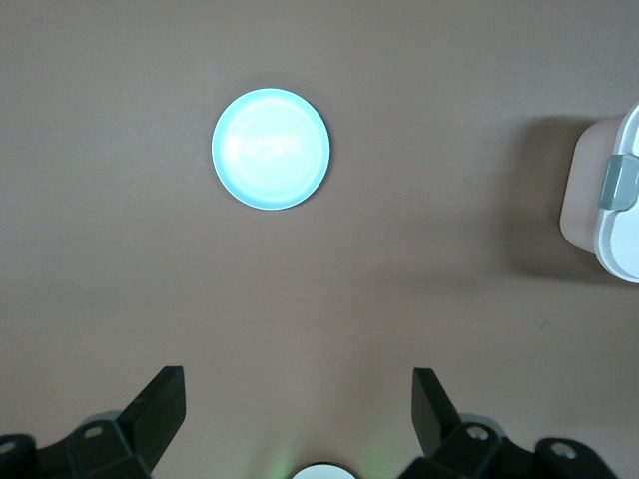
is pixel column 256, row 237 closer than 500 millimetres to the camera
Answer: Nope.
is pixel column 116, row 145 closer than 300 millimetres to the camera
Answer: Nope.
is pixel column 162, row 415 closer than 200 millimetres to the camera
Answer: Yep.
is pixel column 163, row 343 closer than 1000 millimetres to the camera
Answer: Yep.
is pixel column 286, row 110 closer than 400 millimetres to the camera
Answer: Nope.
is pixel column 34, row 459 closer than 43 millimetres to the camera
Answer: Nope.
